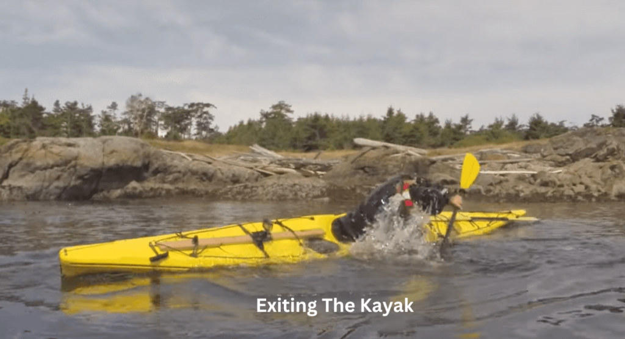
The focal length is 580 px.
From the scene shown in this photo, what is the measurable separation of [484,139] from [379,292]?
950 inches

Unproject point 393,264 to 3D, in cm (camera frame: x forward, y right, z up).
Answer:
(711, 100, -117)

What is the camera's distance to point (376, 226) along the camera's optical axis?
753cm

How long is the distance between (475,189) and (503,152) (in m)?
5.64

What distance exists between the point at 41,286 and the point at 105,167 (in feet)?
41.7

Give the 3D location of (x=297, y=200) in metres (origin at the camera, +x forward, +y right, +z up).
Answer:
(17.06, -0.44, -0.92)

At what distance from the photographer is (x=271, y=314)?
5098 mm

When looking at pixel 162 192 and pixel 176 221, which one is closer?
pixel 176 221

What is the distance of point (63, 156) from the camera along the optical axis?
1777 cm

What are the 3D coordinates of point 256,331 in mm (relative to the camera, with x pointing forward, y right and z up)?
(4613, -448, -1302)

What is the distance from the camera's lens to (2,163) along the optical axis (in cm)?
1748

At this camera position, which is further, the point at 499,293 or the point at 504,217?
the point at 504,217

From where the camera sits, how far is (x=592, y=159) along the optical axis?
1906 cm

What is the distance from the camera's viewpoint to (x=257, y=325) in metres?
4.79

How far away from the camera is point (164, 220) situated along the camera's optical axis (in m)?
12.1

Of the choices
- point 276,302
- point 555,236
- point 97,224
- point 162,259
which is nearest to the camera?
point 276,302

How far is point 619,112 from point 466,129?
7886mm

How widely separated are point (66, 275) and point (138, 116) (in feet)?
88.3

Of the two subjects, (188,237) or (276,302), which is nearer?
(276,302)

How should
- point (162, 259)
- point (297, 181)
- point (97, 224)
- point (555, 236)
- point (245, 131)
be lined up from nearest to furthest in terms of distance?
point (162, 259)
point (555, 236)
point (97, 224)
point (297, 181)
point (245, 131)

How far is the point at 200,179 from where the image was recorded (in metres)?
19.1

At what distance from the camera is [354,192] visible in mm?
17453

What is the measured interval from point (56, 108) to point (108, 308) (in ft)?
103
